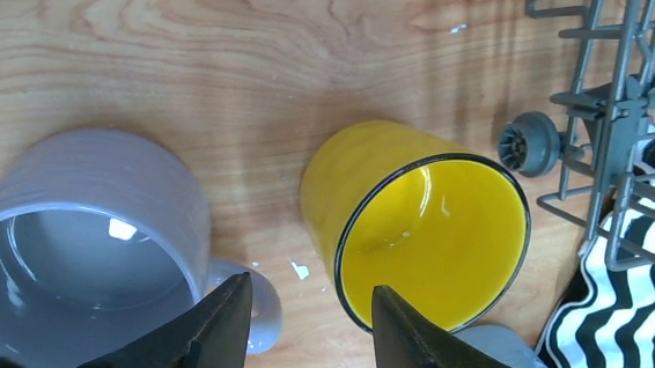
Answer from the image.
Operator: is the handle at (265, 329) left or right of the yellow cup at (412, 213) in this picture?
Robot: left
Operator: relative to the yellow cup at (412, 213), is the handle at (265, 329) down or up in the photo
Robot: down
